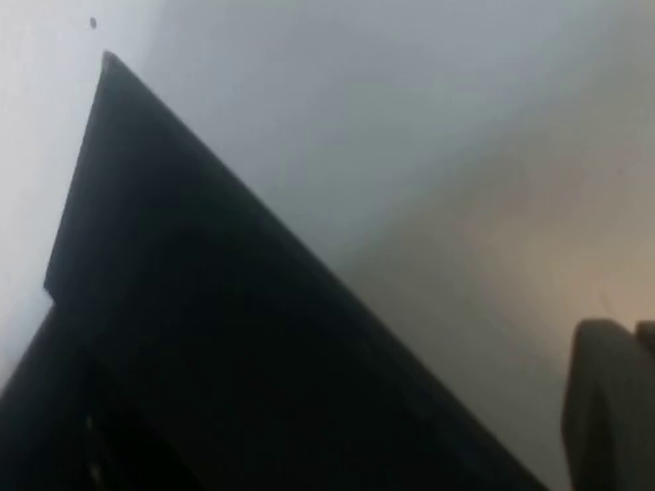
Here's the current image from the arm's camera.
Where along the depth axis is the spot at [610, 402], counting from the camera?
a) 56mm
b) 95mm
b) 95mm
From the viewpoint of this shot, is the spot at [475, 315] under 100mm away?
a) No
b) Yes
a) No
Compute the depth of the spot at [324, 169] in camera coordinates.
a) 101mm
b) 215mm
b) 215mm
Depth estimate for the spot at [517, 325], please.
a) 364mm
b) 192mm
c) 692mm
b) 192mm
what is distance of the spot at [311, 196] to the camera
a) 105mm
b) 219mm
b) 219mm
